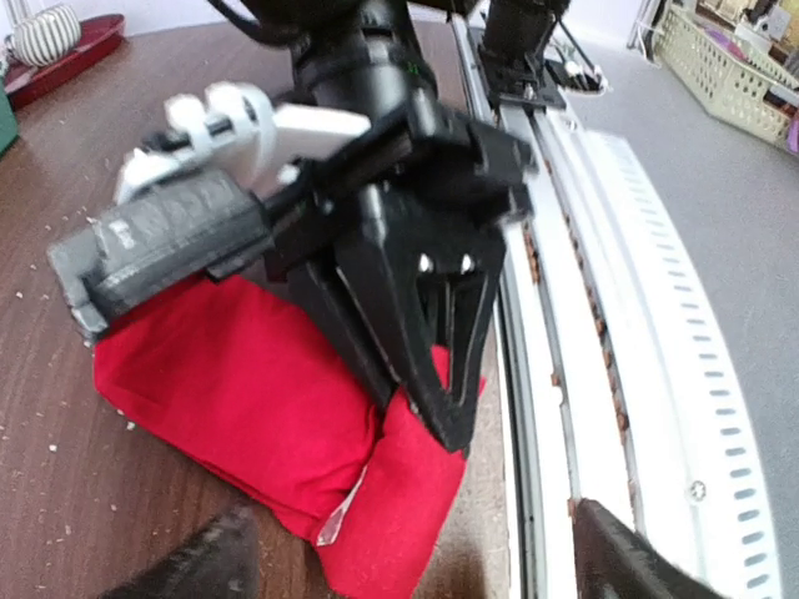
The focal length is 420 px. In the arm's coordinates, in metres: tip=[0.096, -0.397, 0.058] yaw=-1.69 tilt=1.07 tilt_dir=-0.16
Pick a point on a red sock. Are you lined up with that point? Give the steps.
Red sock: at (250, 387)
Going straight down, the gripper lands at: (409, 534)
Gap right in the picture ≈ -0.062 m
Gap up in the picture ≈ 0.052 m
Picture right, in the arm's axes = (cos(yaw), sin(yaw)) = (cos(-1.69), sin(-1.69)) = (-0.119, -0.993)
Picture up, in the arm's axes = (-sin(yaw), cos(yaw)) = (0.993, -0.119)
Move = gap right · picture right + gap up · picture up = -0.062 · (-0.119, -0.993) + 0.052 · (0.993, -0.119) = (0.059, 0.055) m
Goal = tip + move = (0.096, -0.397) + (0.059, 0.055) = (0.155, -0.342) m
Distance to move = √(0.059² + 0.055²) = 0.081 m
Lined up (within 0.02 m)? 0.081 ≥ 0.02, so no
